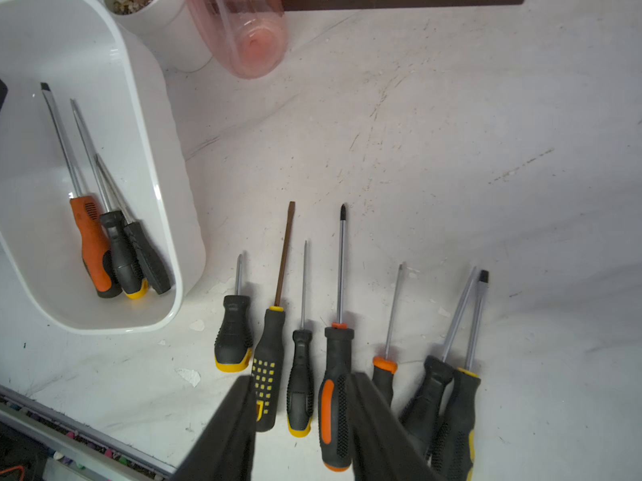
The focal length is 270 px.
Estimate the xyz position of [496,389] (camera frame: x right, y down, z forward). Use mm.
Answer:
(132, 106, 218)

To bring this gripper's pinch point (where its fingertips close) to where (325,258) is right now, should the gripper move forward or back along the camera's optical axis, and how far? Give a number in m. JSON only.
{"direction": "forward", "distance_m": 0.162}

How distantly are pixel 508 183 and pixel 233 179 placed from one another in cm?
25.9

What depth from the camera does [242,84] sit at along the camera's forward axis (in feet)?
1.009

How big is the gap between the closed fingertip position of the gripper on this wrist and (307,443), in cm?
17.9

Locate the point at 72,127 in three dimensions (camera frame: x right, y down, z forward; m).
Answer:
(-0.245, -0.104, 0.245)

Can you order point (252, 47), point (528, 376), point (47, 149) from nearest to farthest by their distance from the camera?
point (528, 376), point (47, 149), point (252, 47)

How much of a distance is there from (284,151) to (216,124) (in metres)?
0.095

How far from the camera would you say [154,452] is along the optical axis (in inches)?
10.24

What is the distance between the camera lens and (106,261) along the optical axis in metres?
0.259

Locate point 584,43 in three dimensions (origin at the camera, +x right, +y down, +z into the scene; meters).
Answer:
(0.222, -0.156, 0.246)

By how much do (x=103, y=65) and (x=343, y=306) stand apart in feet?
0.980

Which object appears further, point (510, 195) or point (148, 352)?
point (148, 352)

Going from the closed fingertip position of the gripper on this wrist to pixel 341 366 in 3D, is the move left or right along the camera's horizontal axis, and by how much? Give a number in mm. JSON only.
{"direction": "right", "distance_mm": 23}

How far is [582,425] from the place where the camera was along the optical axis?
0.206 meters

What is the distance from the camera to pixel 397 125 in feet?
0.871

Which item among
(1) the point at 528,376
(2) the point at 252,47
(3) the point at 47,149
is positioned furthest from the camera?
(2) the point at 252,47

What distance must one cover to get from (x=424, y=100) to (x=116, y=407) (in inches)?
17.02

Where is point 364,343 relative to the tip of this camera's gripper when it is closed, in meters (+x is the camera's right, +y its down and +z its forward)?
(0.044, 0.034, 0.144)

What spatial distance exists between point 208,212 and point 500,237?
0.278 metres

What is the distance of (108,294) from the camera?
0.265 meters

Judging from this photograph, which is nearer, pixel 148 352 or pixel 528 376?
pixel 528 376

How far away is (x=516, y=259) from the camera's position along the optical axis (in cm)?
23.0

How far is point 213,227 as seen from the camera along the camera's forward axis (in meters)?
0.286

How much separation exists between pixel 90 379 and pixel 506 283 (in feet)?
1.405

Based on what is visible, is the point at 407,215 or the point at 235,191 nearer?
the point at 407,215

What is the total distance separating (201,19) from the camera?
0.250m
